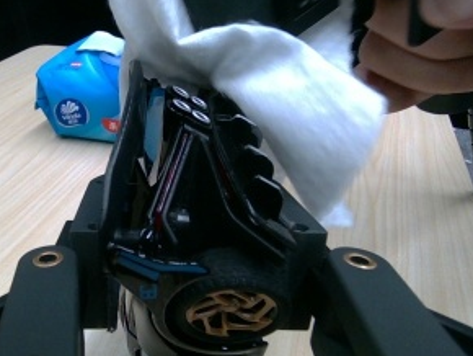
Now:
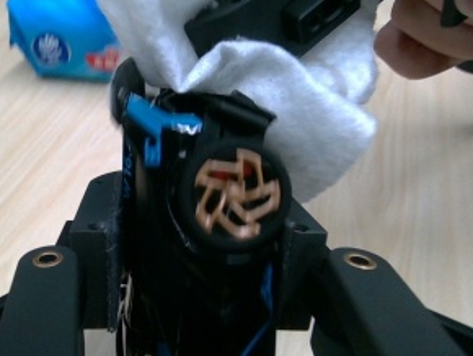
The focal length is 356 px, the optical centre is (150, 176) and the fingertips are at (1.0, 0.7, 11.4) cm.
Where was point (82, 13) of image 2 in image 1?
[102, 84]
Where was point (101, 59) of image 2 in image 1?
[115, 123]
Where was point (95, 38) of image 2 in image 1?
[111, 106]
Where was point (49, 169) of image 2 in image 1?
[62, 218]
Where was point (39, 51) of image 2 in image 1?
[61, 114]
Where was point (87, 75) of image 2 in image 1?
[101, 137]
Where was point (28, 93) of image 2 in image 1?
[47, 150]
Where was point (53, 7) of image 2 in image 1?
[76, 77]
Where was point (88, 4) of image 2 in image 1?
[108, 76]
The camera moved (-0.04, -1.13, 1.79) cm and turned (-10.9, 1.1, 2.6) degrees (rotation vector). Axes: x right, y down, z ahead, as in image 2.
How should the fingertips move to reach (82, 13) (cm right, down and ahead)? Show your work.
Same point in image 1: (102, 84)
Lens distortion: small
With the camera's turn undone = (102, 84) rotated by (10.9, -1.1, -2.6) degrees = (85, 9)
Disparity in y = 9 − 13 = -4 px, too small to triangulate
Depth ≈ 27.3 cm
Right of the camera = (x − centre x) × depth / focal length = (82 − 150) × 27.3 / 356 = -5.2 cm
Down from the camera = (y − centre y) × depth / focal length = (13 − 176) × 27.3 / 356 = -12.5 cm
Offset = (right, down, depth) − fingertips = (-5.2, -12.5, 27.3) − (1.0, 0.7, 11.4) = (-6.2, -13.2, 15.9) cm
Is that point where the fingertips would close? no
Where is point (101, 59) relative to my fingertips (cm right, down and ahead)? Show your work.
Same point in image 1: (115, 123)
Lens distortion: small
With the camera's turn undone = (115, 123) rotated by (10.9, -1.1, -2.6) degrees = (102, 53)
Disparity in y = 53 − 59 = -6 px, too small to triangulate
Depth ≈ 28.9 cm
Right of the camera = (x − centre x) × depth / focal length = (101 − 150) × 28.9 / 356 = -4.0 cm
Down from the camera = (y − centre y) × depth / focal length = (59 − 176) × 28.9 / 356 = -9.5 cm
Offset = (right, down, depth) − fingertips = (-4.0, -9.5, 28.9) − (1.0, 0.7, 11.4) = (-5.0, -10.2, 17.5) cm
Is that point where the fingertips would close? no
